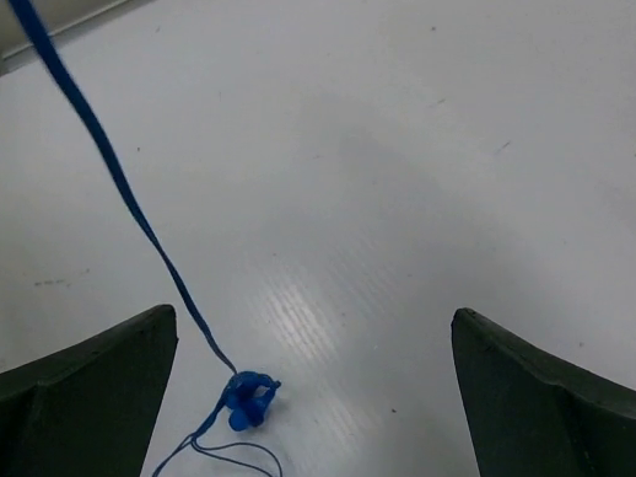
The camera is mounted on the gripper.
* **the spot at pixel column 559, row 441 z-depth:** 3.0 in
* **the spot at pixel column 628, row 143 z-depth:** 13.0 in
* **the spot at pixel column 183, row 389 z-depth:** 11.1 in
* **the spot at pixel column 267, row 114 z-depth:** 15.6 in
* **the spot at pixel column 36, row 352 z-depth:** 12.2 in
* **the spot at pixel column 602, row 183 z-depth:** 12.4 in
